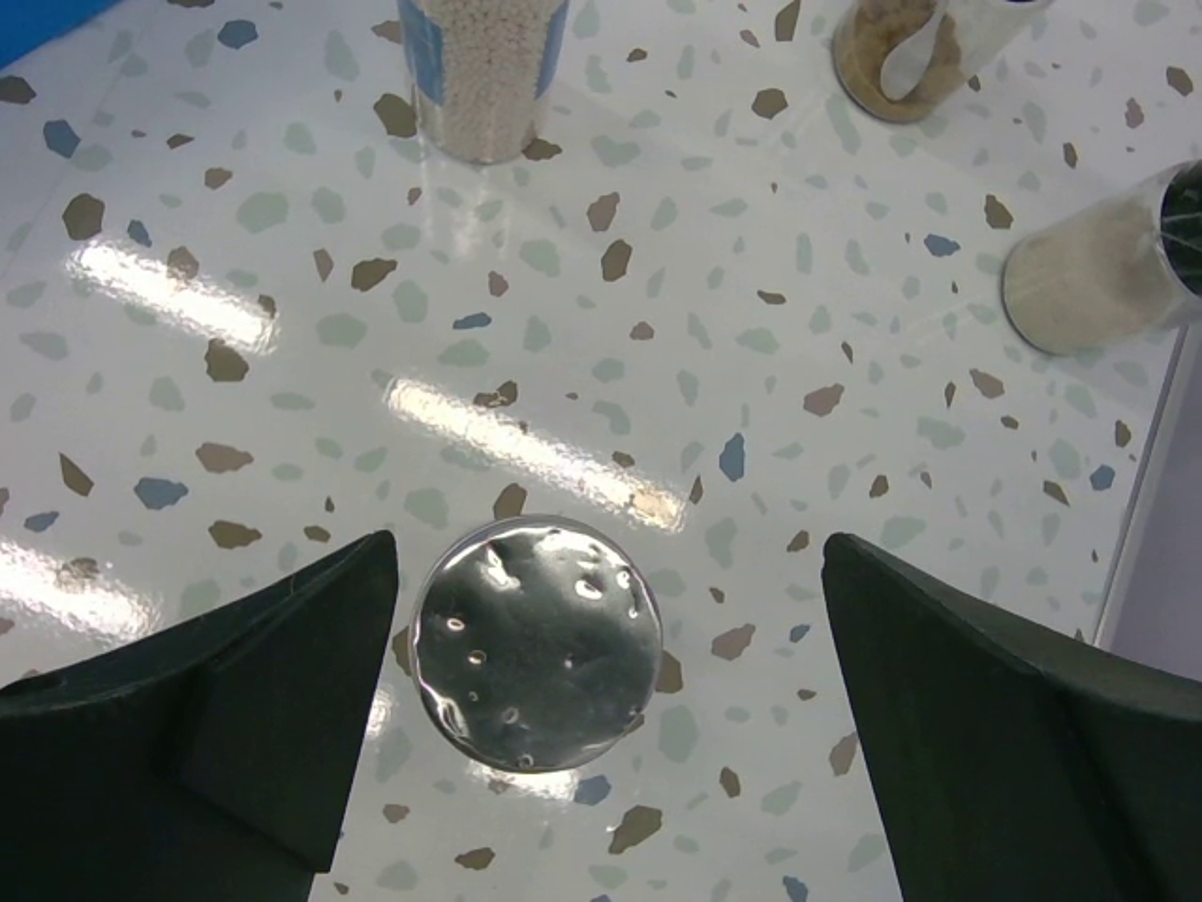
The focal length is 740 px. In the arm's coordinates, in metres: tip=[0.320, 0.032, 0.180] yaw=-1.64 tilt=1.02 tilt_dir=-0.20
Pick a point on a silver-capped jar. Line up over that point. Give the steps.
Silver-capped jar: at (538, 643)
Going straight down, the gripper lands at: (592, 551)
Gap right in the picture: about -0.013 m
Gap up in the picture: about -0.021 m
Picture right, in the arm's axes = (cos(yaw), sin(yaw)) = (cos(-1.64), sin(-1.64)) = (-0.069, -0.998)
Picture up, in the arm's axes = (-sin(yaw), cos(yaw)) = (0.998, -0.069)
Move = gap right * picture right + gap up * picture up = -0.013 * (-0.069, -0.998) + (-0.021) * (0.998, -0.069) = (-0.020, 0.014) m
New position = tip + move = (0.320, 0.032) + (-0.020, 0.014) = (0.300, 0.046) m
Distance to move = sqrt((-0.020)^2 + 0.014^2) = 0.024 m
Lined up already (within 0.02 m)? 0.024 >= 0.02, so no
